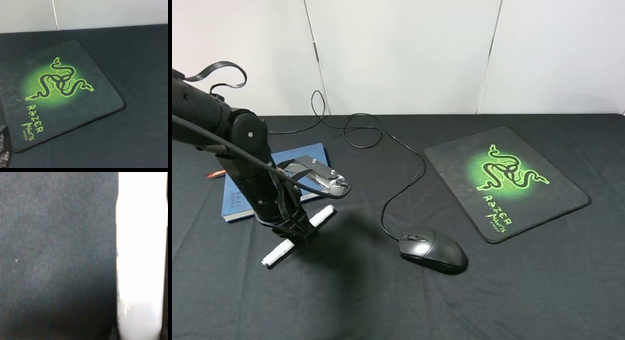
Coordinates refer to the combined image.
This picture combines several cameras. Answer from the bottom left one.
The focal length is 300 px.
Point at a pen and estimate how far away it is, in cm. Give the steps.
Position in the image: (141, 251)
Edges: (116, 271), (164, 271)
Apparent size = 164 − 116 = 48 px
Physical size ≈ 1.7 cm
Distance from the camera = focal length × physical size ÷ apparent size = 300 × 1.7 ÷ 48 = 10.6 cm
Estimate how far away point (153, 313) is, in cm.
10.5
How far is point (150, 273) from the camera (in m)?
0.100
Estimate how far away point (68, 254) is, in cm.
10.8
